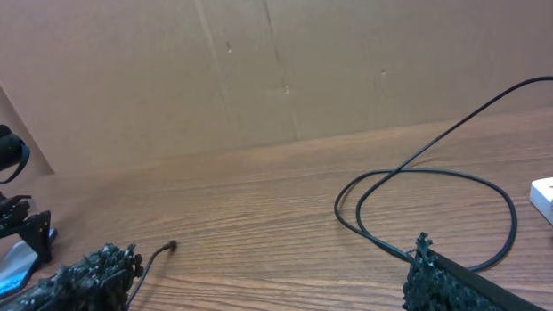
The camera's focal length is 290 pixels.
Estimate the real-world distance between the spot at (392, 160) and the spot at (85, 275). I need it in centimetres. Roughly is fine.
47 centimetres
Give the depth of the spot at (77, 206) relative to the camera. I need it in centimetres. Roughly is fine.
64 centimetres
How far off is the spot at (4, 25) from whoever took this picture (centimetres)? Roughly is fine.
71 centimetres
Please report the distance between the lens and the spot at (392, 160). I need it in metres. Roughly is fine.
0.48 metres
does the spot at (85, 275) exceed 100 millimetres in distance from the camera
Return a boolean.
false
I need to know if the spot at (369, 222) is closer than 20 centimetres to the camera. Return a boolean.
false
